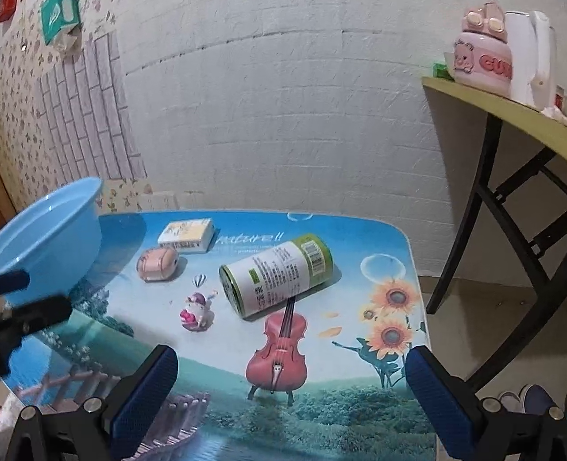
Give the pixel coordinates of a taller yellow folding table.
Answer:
[534, 127]

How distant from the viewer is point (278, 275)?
0.718 ft

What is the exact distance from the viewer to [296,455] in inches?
5.02

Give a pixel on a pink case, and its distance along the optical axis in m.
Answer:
(158,264), 0.266 m

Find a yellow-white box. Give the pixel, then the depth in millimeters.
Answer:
(186, 230), 319 millimeters

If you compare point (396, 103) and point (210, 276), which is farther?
point (396, 103)

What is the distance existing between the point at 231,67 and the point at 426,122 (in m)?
0.540

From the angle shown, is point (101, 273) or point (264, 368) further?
point (101, 273)

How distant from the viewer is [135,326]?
226 millimetres

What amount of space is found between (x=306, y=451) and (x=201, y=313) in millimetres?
142

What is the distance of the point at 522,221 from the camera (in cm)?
61.2

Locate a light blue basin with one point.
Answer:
(42, 238)

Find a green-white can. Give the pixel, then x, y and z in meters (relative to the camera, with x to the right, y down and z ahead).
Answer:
(276, 273), at (-0.005, 0.035, 0.219)

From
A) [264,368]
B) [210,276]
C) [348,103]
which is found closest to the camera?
[264,368]

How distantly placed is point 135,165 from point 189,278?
0.833 meters

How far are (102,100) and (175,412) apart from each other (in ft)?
3.447

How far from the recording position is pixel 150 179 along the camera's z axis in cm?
92.4

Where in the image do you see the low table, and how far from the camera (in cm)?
[335, 428], 14.2 cm

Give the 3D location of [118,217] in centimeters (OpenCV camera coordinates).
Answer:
(-30.5, -3.3, 43.5)

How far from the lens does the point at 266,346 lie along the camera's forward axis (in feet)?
0.668

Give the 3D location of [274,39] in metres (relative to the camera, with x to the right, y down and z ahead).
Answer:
(-0.026, -0.501, 0.578)

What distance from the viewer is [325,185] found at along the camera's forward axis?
794 millimetres

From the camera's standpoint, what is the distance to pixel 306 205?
84.9 centimetres
